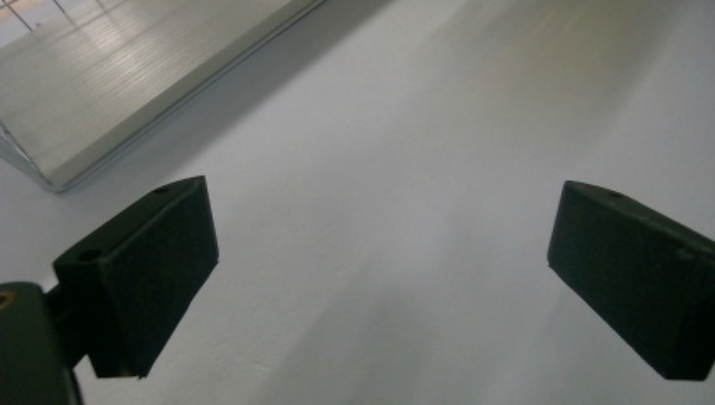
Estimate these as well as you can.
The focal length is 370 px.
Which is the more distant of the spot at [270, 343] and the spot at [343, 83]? The spot at [343, 83] is further away.
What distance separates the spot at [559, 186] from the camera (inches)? The depth is 6.3 inches.
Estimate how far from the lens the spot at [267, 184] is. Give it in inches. That's 7.1 inches.
